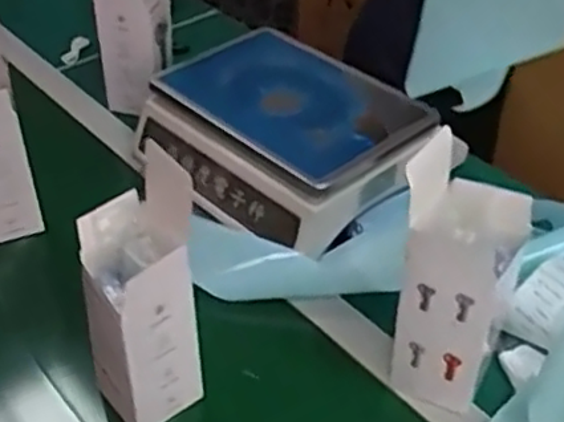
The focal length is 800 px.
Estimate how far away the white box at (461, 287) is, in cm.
65.9
